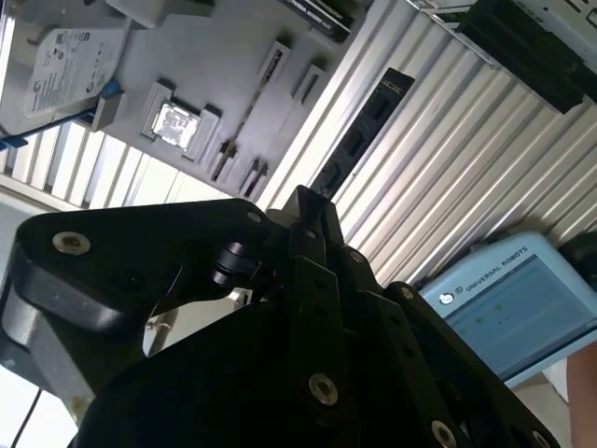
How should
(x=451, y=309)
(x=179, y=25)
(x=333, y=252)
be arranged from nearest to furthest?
(x=333, y=252) < (x=179, y=25) < (x=451, y=309)

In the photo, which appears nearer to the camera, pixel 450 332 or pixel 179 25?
pixel 450 332

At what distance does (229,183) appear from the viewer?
0.39 metres

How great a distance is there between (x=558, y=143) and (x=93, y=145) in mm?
476

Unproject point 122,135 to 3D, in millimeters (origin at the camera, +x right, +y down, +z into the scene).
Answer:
(-172, -86, 359)

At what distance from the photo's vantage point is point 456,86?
1.144 feet

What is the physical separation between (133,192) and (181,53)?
0.16 metres

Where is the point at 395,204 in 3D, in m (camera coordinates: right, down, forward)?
(0.108, -0.021, 0.408)

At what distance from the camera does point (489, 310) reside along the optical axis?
445 mm

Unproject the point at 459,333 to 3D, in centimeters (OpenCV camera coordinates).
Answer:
(20.5, 14.0, 46.6)

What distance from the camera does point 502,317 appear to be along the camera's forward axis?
45.1 centimetres

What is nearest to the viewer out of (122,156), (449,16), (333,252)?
(333,252)

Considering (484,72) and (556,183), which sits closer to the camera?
(484,72)

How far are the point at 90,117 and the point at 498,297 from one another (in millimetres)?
472

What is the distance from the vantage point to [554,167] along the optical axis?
390 mm

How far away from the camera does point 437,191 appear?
0.40 metres

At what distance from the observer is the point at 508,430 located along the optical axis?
0.07m

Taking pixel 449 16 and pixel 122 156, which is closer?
pixel 449 16

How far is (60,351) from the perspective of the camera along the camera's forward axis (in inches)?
2.51

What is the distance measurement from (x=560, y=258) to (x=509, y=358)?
0.524ft

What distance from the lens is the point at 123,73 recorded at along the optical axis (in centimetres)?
33.1

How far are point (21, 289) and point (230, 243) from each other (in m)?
0.05

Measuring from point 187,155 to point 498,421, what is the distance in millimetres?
338
